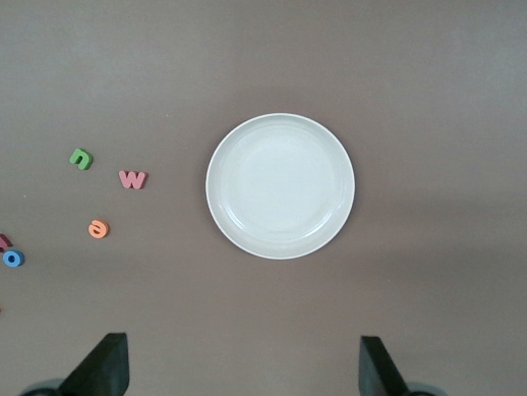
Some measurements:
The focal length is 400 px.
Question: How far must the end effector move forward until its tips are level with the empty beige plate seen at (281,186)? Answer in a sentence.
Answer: The forward distance from the fingertips along the gripper's pointing direction to the empty beige plate seen at (281,186) is 39.0cm.

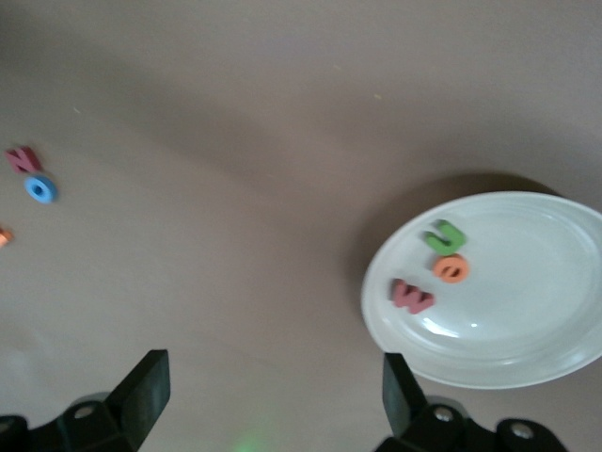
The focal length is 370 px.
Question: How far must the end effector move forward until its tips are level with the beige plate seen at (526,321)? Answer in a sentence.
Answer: The forward distance from the fingertips along the gripper's pointing direction to the beige plate seen at (526,321) is 14.1cm.

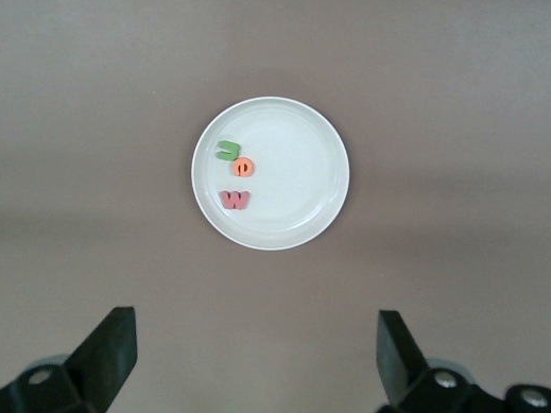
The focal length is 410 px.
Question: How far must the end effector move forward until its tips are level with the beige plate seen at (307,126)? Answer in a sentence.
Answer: The forward distance from the fingertips along the gripper's pointing direction to the beige plate seen at (307,126) is 36.8cm.

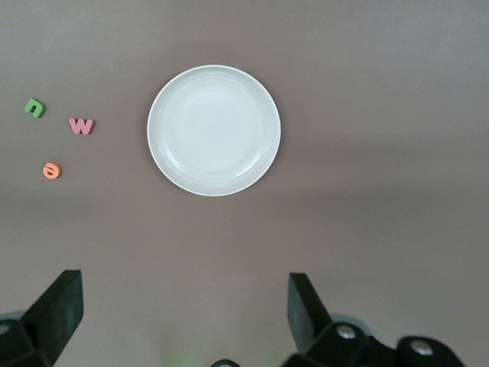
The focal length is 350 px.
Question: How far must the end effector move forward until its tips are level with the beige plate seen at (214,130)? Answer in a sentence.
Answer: The forward distance from the fingertips along the gripper's pointing direction to the beige plate seen at (214,130) is 38.7cm.

